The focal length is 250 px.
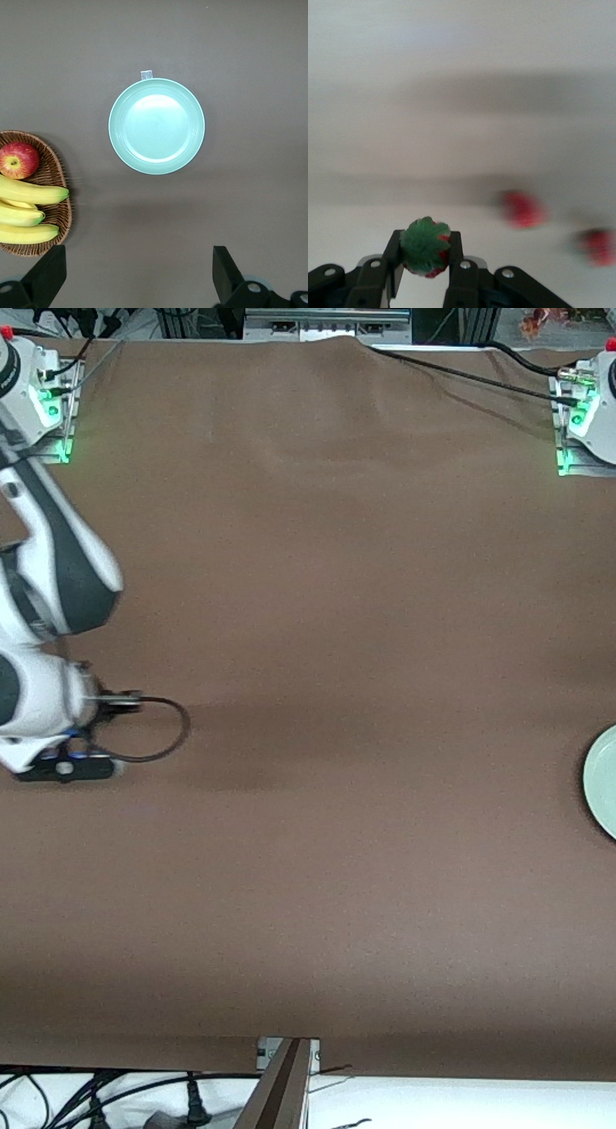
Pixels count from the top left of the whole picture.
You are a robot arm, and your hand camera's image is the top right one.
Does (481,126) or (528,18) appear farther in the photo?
(481,126)

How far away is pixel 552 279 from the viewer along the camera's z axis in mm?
295

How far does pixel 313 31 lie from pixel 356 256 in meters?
0.23

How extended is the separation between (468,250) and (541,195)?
10.0 centimetres

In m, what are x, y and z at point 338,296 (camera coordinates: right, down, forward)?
(-0.052, 0.060, 0.100)

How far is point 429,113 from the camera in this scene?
217 millimetres

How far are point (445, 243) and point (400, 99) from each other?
13.1 cm

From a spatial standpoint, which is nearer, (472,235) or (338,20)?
(338,20)

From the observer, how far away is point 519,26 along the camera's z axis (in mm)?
193

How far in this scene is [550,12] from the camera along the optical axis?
19.0cm

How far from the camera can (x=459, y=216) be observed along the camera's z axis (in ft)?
0.85

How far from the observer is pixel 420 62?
7.91 inches

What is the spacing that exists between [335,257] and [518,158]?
234mm

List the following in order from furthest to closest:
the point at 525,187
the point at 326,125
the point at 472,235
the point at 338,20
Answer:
the point at 472,235 > the point at 525,187 > the point at 326,125 > the point at 338,20

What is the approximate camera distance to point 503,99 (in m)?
0.21

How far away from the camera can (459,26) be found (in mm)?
192

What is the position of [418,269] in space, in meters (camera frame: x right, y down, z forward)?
(-0.023, 0.062, 0.132)

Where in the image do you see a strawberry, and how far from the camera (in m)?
(425, 247), 0.133 m
